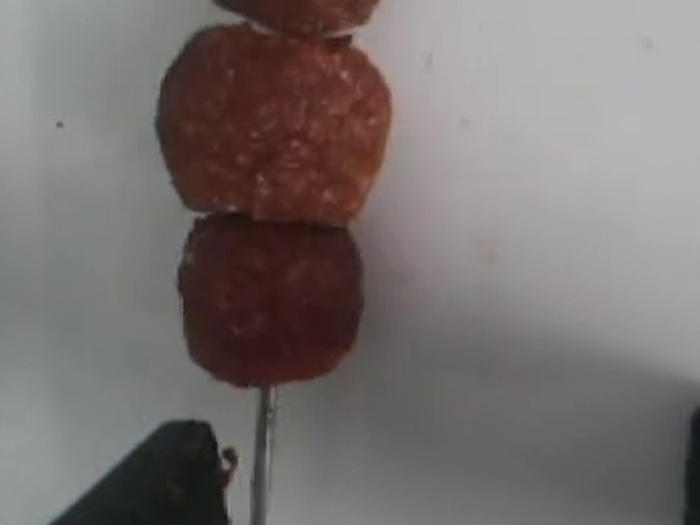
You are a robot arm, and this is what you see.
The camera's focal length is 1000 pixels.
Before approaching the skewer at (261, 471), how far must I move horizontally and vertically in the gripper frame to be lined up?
Left: 1.2 inches, down: 0.8 inches

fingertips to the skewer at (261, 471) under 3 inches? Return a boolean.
True

